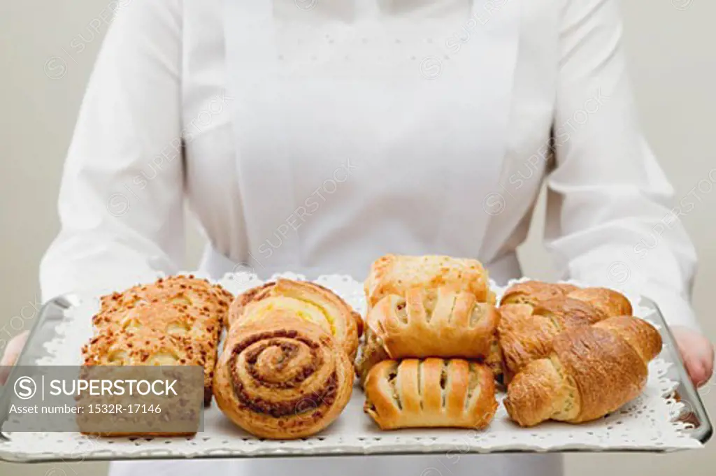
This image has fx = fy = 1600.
Operator: Check whether the width of the braided pastry located at [586, 373] is under 0.03m. Reply YES or NO.
Robot: NO
Operator: Guess the length of the braided pastry located at [586, 373].
Robot: ~0.124m
Operator: Estimate the cinnamon swirl pastry located at [282, 377]'s real width, not how big it looks in the image.
Robot: ~0.098m
Operator: Please estimate the real-world length of the scored pastry top located at [434, 324], taking its longest visible dimension.
Robot: ~0.097m
Operator: How far off is the scored pastry top located at [434, 324] from whoever took this picture?
Robot: ~1.176m
